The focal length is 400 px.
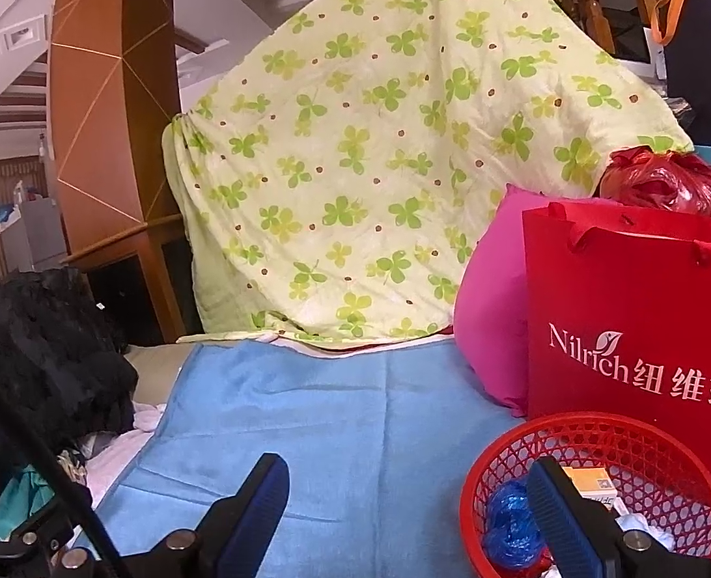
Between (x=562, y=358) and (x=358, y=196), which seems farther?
(x=358, y=196)

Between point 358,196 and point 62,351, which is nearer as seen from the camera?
point 62,351

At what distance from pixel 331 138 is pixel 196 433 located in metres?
0.883

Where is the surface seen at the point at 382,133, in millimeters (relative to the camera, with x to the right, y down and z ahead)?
(69, -464, 1125)

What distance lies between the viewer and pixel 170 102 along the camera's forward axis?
1273 millimetres

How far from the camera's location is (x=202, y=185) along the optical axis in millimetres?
1188

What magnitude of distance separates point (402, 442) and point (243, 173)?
0.967 metres

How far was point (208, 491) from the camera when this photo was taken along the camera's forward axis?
545mm

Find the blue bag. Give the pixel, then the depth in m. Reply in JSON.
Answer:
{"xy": [506, 526], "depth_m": 0.252}

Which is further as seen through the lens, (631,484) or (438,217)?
(438,217)

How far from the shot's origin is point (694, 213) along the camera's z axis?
0.383 m

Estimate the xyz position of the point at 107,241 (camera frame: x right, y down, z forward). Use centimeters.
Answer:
(-79.2, -18.0, 110.0)

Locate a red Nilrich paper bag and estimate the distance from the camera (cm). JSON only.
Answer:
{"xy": [652, 341], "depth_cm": 31.0}

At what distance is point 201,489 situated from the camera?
553 millimetres

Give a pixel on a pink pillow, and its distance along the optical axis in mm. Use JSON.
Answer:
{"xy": [489, 321], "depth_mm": 630}

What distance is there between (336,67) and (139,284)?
0.905m

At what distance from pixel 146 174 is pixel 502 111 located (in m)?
1.037

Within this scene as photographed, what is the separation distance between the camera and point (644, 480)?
292 mm

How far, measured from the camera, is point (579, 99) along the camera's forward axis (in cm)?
61.4

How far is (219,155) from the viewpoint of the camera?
3.950 feet
